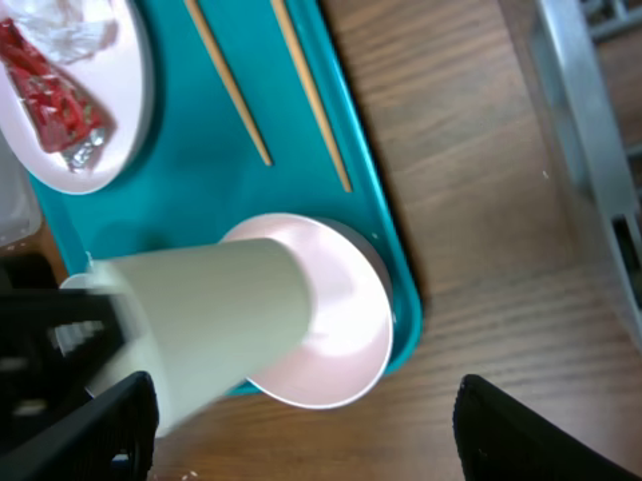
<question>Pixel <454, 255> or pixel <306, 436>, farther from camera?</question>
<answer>Pixel <306, 436> lies farther out.</answer>
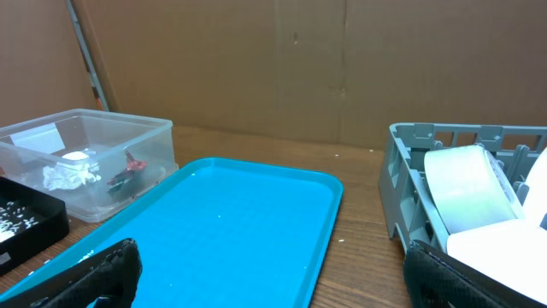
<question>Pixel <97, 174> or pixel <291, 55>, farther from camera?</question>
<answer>Pixel <291, 55> lies farther out.</answer>
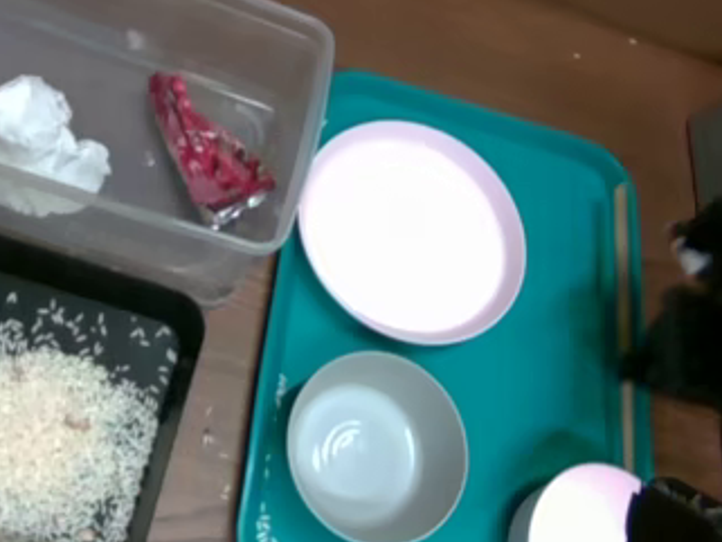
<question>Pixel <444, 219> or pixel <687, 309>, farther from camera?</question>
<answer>Pixel <444, 219> lies farther out.</answer>
